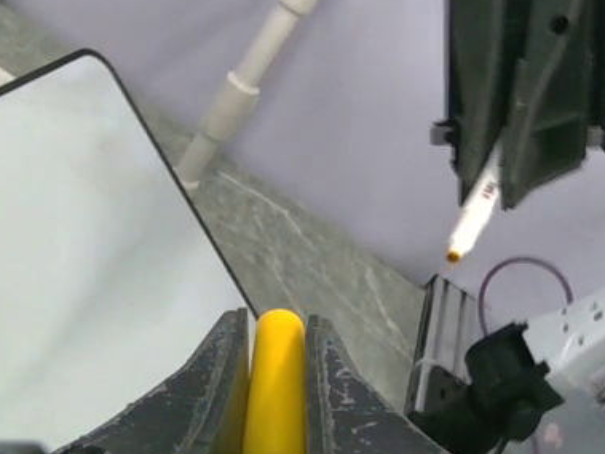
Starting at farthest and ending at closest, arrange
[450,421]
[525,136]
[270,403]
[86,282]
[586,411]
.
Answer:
[586,411] > [450,421] > [86,282] > [525,136] > [270,403]

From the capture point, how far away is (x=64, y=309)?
1.414 feet

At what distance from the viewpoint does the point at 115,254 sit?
487 mm

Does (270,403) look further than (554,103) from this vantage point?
No

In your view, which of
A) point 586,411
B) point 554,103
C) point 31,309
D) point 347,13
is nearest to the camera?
point 554,103

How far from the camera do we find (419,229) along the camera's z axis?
92.7cm

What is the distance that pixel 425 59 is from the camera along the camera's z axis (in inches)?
32.35

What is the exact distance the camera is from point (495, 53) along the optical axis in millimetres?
282

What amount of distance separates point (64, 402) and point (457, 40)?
0.985ft

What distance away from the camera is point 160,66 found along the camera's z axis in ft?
2.99

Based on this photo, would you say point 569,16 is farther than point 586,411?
No

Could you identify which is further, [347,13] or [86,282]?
[347,13]

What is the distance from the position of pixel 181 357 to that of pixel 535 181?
0.32 m

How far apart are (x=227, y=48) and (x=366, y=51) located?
0.18 m

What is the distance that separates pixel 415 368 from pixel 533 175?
1.748 feet

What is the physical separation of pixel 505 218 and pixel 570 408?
0.866ft

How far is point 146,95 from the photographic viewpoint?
0.92 m

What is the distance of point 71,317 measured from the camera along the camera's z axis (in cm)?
43.3

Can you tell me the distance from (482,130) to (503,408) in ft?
1.40

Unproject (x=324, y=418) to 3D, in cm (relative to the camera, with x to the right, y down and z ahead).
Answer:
(0.3, 2.4, 8.7)

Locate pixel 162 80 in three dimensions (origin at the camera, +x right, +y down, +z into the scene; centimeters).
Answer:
(-18.5, -19.3, 92.0)

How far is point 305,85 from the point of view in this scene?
2.868ft

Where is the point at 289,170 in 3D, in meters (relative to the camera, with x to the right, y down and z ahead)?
(-0.017, -0.076, 0.934)
